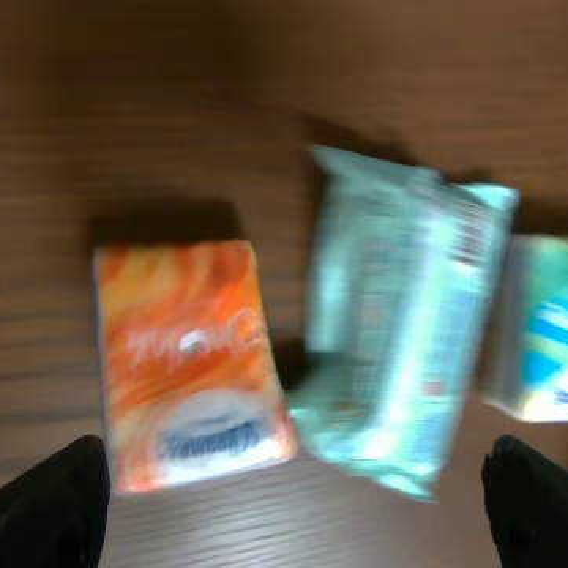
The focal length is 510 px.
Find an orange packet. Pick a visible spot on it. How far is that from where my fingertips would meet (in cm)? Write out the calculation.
Where the fingertips would meet: at (287, 466), depth ≈ 9.5 cm
Orange packet: at (199, 426), depth ≈ 15.4 cm
Forward = object depth - fingertip depth = 15.4 - 9.5 = 5.9 cm
Right of the fingertips ≈ -2.7 cm
Down from the fingertips ≈ 0.9 cm
Straight-line distance = √(forward² + right² + down²) = √(5.9² + (-2.7)² + 0.9²) = 6.6 cm
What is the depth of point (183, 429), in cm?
15.3
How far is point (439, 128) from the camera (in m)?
0.21
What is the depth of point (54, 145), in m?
0.18
